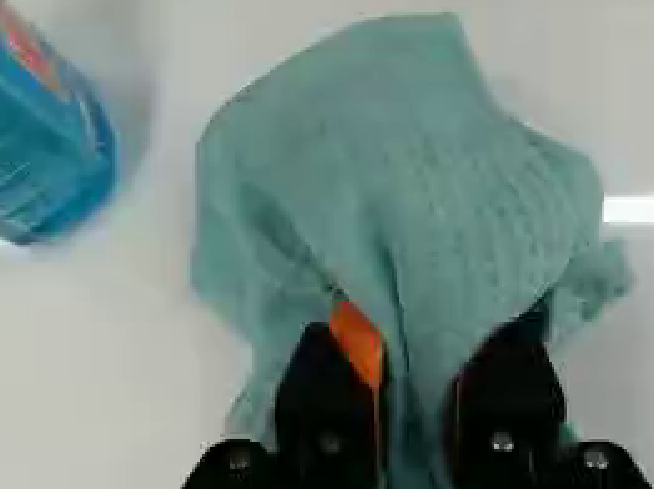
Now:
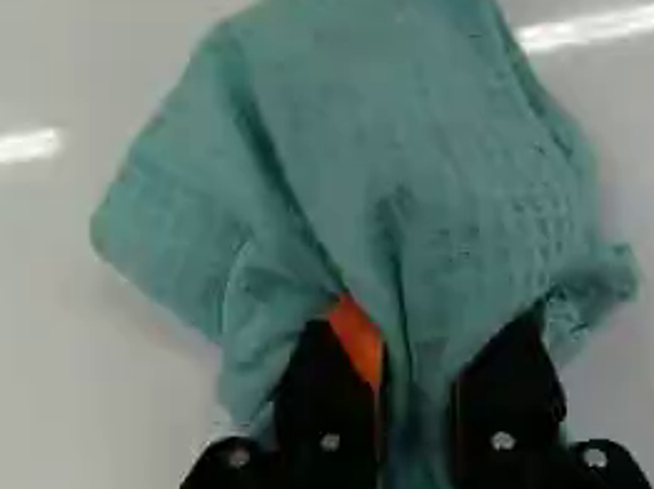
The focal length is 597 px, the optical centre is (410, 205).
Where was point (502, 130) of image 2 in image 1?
moved
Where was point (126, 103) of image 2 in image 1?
out of view
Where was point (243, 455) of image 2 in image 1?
on the gripper
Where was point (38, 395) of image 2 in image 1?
out of view
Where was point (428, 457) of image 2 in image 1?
moved
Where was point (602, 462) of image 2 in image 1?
on the gripper
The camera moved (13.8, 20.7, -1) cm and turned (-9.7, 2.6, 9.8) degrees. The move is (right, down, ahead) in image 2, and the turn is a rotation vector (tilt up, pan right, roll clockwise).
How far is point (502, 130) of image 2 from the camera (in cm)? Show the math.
In image 1: it moved, so can't triangulate
Depth by eye ≈ 14.5 cm
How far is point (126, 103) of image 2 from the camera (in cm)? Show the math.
In image 1: out of view, so can't triangulate
Depth by eye ≈ 22.7 cm
